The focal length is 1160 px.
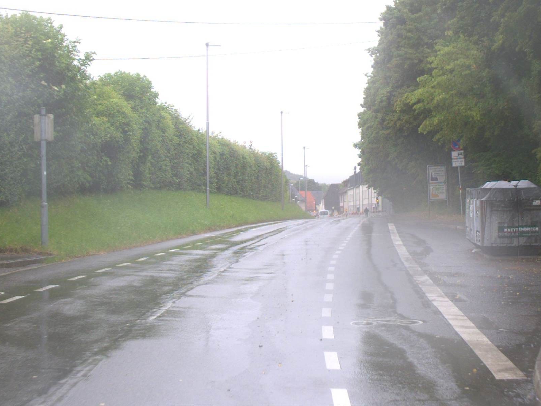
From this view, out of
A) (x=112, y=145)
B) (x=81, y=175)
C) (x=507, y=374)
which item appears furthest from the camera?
(x=112, y=145)

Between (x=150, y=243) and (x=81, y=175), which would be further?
(x=81, y=175)

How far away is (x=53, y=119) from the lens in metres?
25.9

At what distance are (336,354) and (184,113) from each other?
139 ft

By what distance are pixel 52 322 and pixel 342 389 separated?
18022 millimetres

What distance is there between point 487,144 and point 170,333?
39.4 metres

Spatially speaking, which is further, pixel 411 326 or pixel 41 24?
pixel 41 24

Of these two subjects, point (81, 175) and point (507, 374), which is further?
point (81, 175)

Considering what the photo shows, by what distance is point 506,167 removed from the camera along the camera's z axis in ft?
153

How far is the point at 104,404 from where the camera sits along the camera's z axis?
8076 millimetres

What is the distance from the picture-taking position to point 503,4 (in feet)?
84.3

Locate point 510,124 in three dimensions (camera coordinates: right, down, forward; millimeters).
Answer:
(8089, -2617, 39057)

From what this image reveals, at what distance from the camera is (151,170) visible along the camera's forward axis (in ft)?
144

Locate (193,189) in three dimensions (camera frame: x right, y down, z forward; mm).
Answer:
(-3743, -655, 56343)

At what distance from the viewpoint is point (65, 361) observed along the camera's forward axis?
26280 mm

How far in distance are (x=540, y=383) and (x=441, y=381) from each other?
75 cm

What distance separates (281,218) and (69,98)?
3886 cm

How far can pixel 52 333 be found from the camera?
2612 centimetres

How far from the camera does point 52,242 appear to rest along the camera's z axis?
85.1 ft

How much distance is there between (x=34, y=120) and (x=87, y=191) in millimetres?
8107

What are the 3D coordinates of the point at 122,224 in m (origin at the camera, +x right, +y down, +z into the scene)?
(-4.14, 0.61, 32.46)

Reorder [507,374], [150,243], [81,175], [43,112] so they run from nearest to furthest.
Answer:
[507,374], [43,112], [150,243], [81,175]

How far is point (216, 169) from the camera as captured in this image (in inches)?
2497
